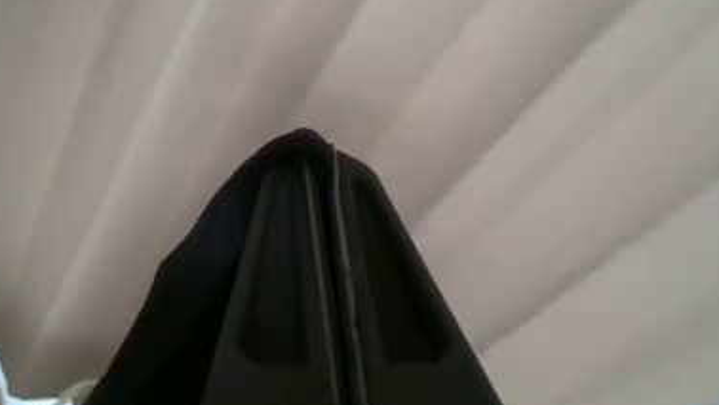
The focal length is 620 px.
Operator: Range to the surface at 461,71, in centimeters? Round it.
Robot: 62 cm
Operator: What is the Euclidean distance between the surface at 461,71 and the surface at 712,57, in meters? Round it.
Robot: 0.21 m
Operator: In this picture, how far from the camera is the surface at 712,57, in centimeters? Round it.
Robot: 58 cm
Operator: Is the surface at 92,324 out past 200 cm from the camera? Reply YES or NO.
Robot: NO
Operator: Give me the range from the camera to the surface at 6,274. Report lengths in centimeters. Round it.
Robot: 106 cm
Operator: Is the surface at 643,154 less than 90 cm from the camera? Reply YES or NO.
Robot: YES
